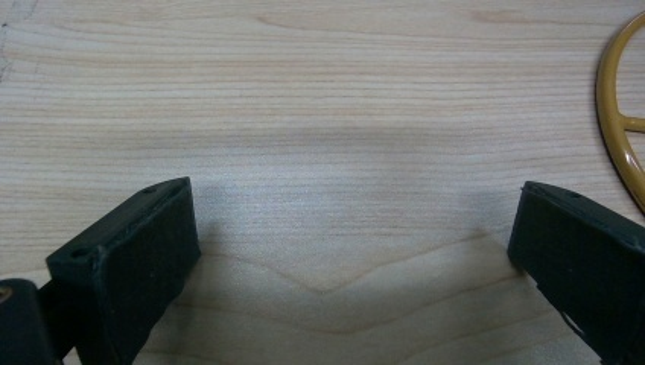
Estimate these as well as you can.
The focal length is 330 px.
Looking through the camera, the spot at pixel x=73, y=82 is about 0.099 metres away.
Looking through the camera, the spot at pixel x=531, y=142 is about 0.097 metres away.
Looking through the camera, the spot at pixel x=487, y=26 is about 0.115 metres away.
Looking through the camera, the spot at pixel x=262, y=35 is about 0.109 metres away.
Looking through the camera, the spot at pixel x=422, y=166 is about 0.093 metres away.
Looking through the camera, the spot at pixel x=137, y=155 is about 0.091 metres away.
